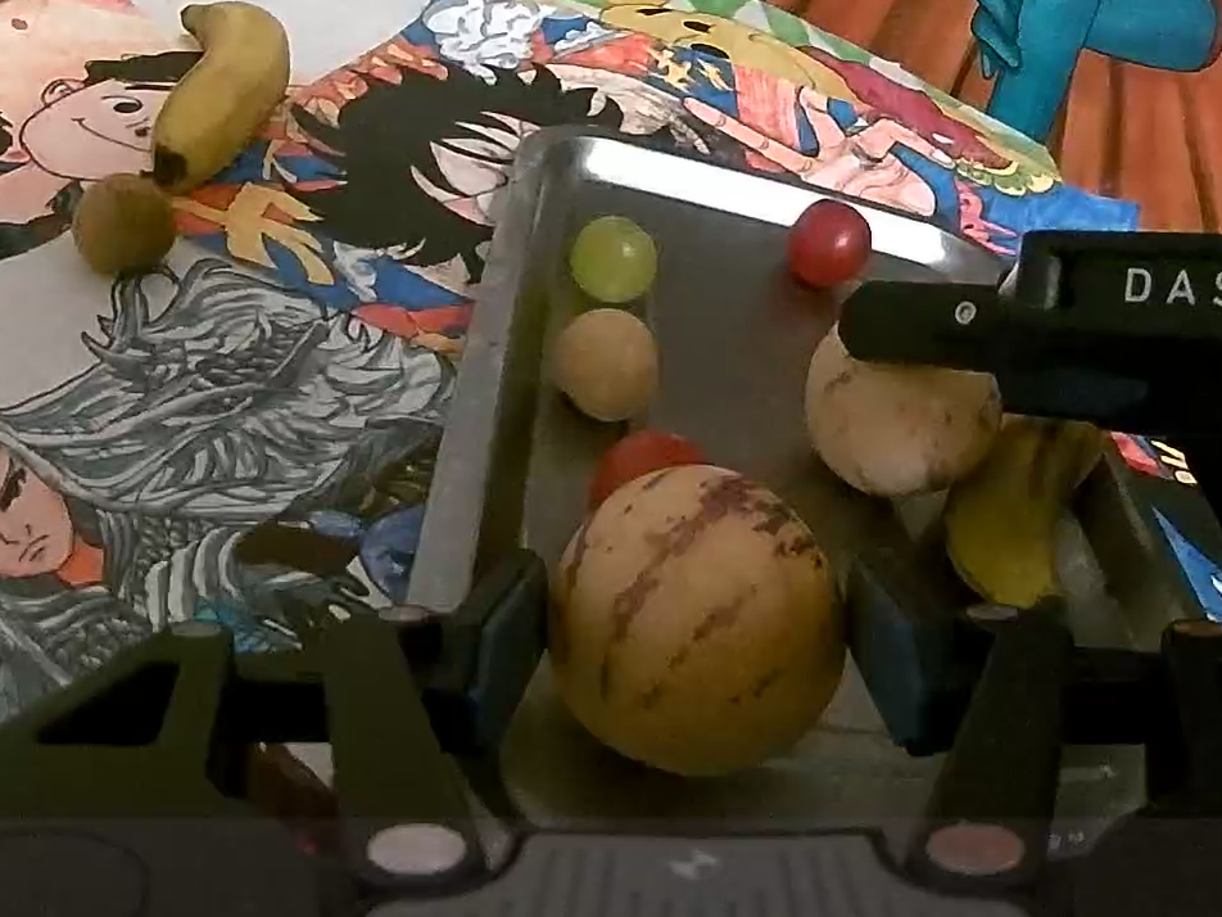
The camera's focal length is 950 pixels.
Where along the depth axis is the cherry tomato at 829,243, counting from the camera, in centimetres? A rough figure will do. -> It's 33 cm away.
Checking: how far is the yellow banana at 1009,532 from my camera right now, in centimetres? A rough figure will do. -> Depth: 22 cm.
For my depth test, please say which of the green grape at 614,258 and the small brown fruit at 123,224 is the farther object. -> The green grape is more distant.
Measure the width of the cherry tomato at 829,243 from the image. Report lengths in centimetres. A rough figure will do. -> 3 cm, roughly.
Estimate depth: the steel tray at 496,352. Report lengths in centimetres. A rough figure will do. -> The camera is 23 cm from the steel tray at 496,352.
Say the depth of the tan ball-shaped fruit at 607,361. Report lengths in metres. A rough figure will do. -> That's 0.23 m.
